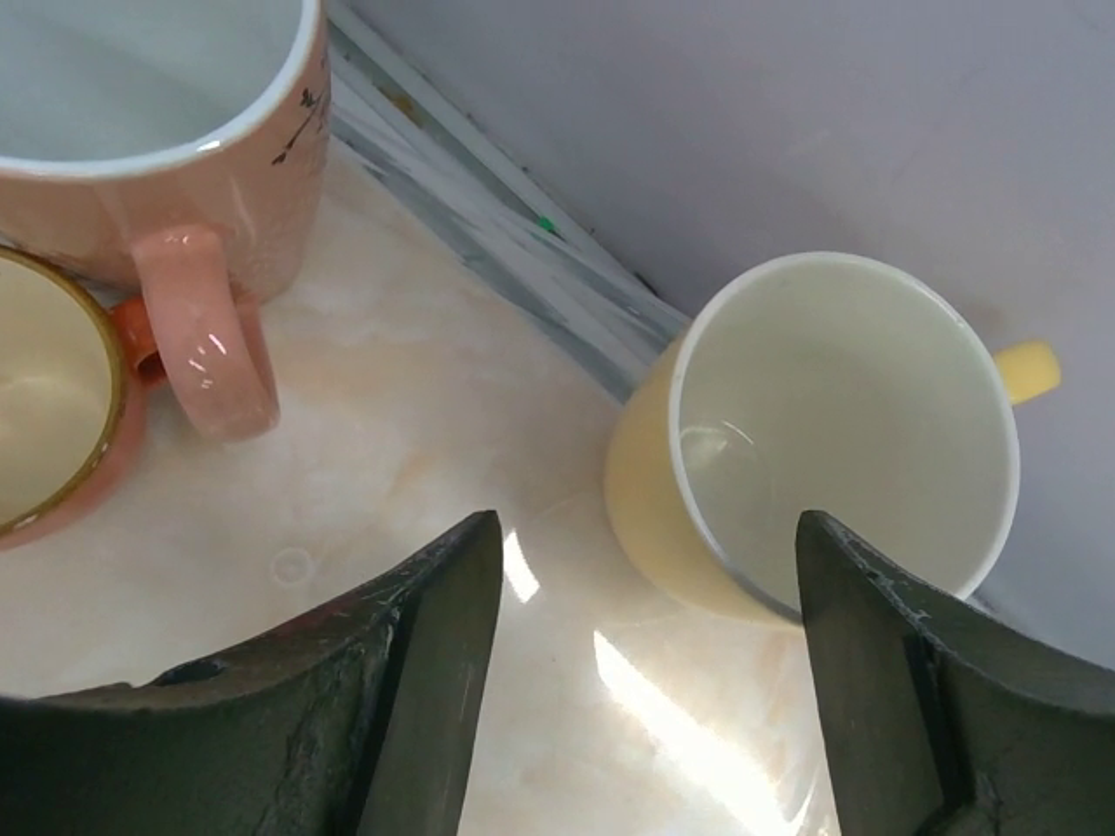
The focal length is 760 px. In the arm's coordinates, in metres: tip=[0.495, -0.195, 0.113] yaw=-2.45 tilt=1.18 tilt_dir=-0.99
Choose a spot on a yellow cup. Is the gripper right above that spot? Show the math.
Yellow cup: at (824, 401)
Spot straight below the gripper: (649, 526)
Offset right in the picture ≈ 0.058 m
Offset up in the picture ≈ 0.044 m
Picture right, in the arm's axes = (cos(yaw), sin(yaw)) = (cos(-2.45), sin(-2.45)) = (-0.770, -0.638)
Picture up, in the arm's axes = (-sin(yaw), cos(yaw)) = (0.638, -0.770)
Move = offset right × picture right + offset up × picture up = 0.058 × (-0.770, -0.638) + 0.044 × (0.638, -0.770) = (-0.017, -0.071) m
Goal = tip + move = (0.495, -0.195) + (-0.017, -0.071) = (0.478, -0.266) m
Distance to move = √((-0.017)² + (-0.071)²) = 0.073 m
Lined up (within 0.02 m)? 0.073 ≥ 0.02, so no
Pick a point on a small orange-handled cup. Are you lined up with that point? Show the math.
Small orange-handled cup: at (46, 361)
Spot straight below the gripper: (649, 526)
Offset right in the picture ≈ -0.138 m
Offset up in the picture ≈ 0.045 m
Picture right, in the arm's axes = (cos(yaw), sin(yaw)) = (cos(-2.45), sin(-2.45)) = (-0.770, -0.638)
Picture up, in the arm's axes = (-sin(yaw), cos(yaw)) = (0.638, -0.770)
Move = offset right × picture right + offset up × picture up = -0.138 × (-0.770, -0.638) + 0.045 × (0.638, -0.770) = (0.135, 0.053) m
Goal = tip + move = (0.495, -0.195) + (0.135, 0.053) = (0.630, -0.142) m
Distance to move = √(0.135² + 0.053²) = 0.145 m
Lined up (within 0.02 m)? 0.145 ≥ 0.02, so no
